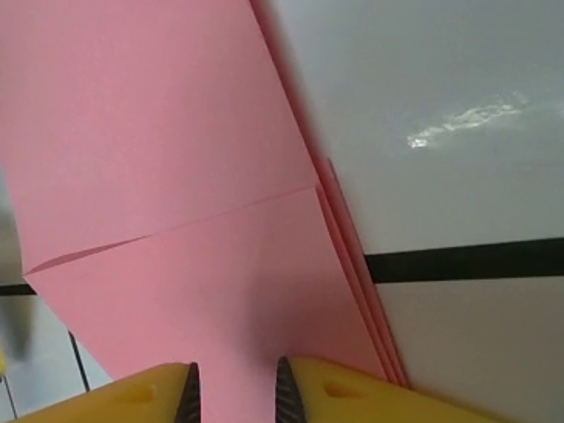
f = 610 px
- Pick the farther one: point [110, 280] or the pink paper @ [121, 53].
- Probably point [110, 280].
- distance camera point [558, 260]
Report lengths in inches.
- Roughly 2.6in.
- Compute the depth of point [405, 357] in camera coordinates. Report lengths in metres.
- It's roughly 0.084m from the lens.
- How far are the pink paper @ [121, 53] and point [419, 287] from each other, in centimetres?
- Best guess: 6.8cm.
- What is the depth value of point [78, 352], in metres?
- Point [78, 352] sits about 0.180m away.
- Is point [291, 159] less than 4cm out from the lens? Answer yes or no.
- No
